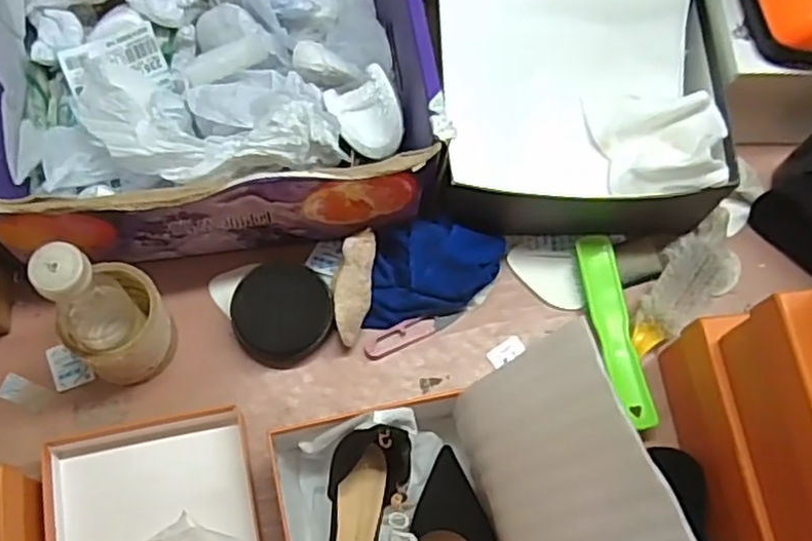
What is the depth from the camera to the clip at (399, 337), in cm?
66.7
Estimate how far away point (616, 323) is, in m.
0.642
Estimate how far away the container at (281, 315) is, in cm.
65.7
